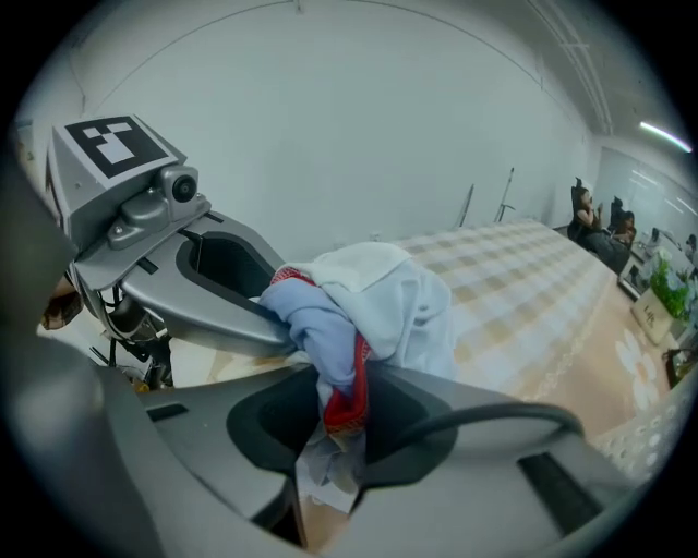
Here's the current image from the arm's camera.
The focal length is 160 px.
Q1. How far from the camera would you say point (232, 165) is?
A1. Around 701 mm.

Q2. Is point (238, 181) out past 400 mm from the camera?
A2. yes

Q3. I'm trying to figure out how much farther back point (491, 235) is than point (493, 307). Any idea?
A3. Point (491, 235) is farther by 157 mm.

Q4. how far away is point (395, 238) from the camera in this shot
A4. 1230 mm or so.

Q5. Please report the distance between the lens and point (316, 237).
A5. Point (316, 237) sits about 1097 mm away.

Q6. Taking depth into account, what's the distance between point (395, 238) and point (238, 181)?
A6. Approximately 1134 mm.

